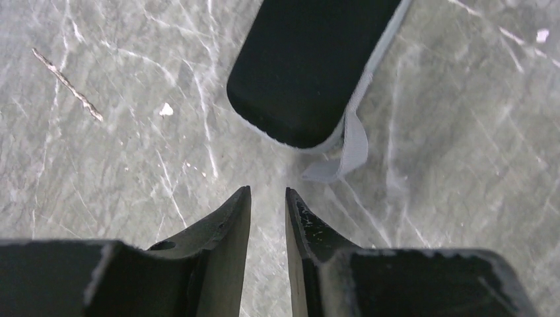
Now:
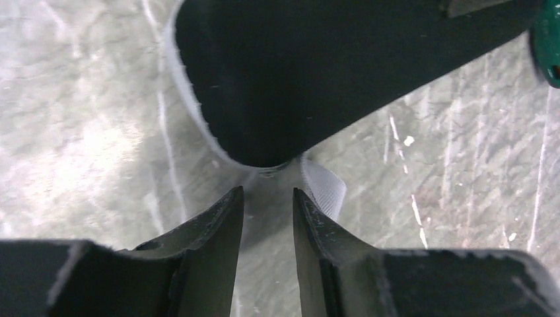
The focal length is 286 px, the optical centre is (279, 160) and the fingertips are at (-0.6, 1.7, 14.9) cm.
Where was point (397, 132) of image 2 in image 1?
[518, 37]
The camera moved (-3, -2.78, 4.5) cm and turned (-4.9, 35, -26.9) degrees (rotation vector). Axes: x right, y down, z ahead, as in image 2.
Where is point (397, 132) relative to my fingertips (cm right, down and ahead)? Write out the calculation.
Match in image 1: (518, 37)
Lens distortion: small
With the camera's turn undone = (518, 37) rotated by (4.9, -35, 26.9) degrees = (335, 103)
Parallax in x = 335 - 397 = -62 px
Pixels from centre = 335 - 279 = 56 px
Depth = (focal length * move right - pixels from centre * move ahead) / parallax = (286 * (-3) - 56 * 4.5) / (-62) = (-858 - 252) / (-62) = -1110 / (-62) = 17.9 cm
Right of the camera = (x - centre x) * depth / focal length = (397 - 279) * 17.9 / 286 = 7.4 cm
Down from the camera = (y - centre y) * depth / focal length = (132 - 160) * 17.9 / 286 = -1.8 cm
Offset = (right, down, depth) - fingertips = (7.4, -1.8, 17.9) - (-0.6, 1.7, 14.9) = (8.0, -3.5, 3.0) cm
Would the fingertips close on that exact spot? no
